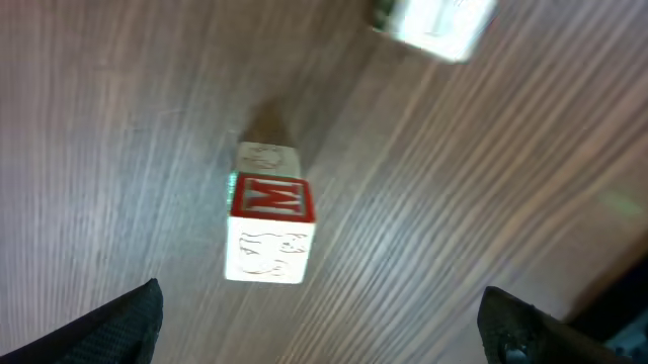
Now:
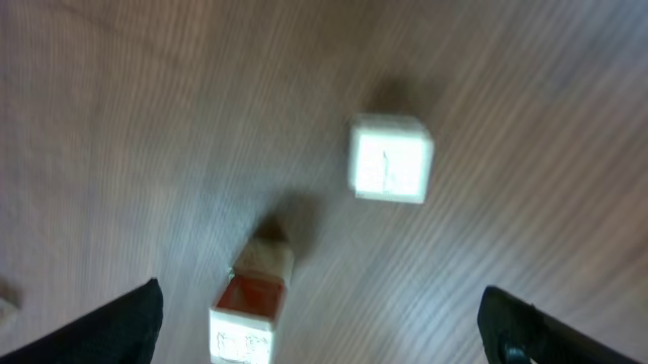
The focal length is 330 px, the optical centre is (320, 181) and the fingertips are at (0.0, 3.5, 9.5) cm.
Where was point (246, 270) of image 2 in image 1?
[251, 172]
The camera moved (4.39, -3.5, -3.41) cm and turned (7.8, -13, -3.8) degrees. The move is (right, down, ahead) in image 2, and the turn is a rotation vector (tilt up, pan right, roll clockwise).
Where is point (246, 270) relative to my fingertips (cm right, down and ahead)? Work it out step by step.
Match in image 1: (251, 172)
Lens distortion: small
Corrected for the turn = (251, 172) rotated by (-7.8, 13, 3.8) degrees = (326, 215)
Disparity in x = 326 − 246 = 80 px
Pixels from centre = 326 − 320 = 6 px
Depth = (focal length × move right − pixels from centre × move ahead) / disparity = (330 × 4.39 − 6 × (-3.41)) / 80 = (1448.7 − (-20.46)) / 80 = 1469.16 / 80 = 18.4 cm
Right of the camera = (x − centre x) × depth / focal length = (246 − 320) × 18.4 / 330 = -4.1 cm
Down from the camera = (y − centre y) × depth / focal length = (270 − 181) × 18.4 / 330 = 5.0 cm
From the fingertips = (right, down, depth) − fingertips = (-4.1, 5.0, 18.4) − (0.0, 3.5, 9.5) = (-4.1, 1.5, 8.9) cm
Between the fingers? no
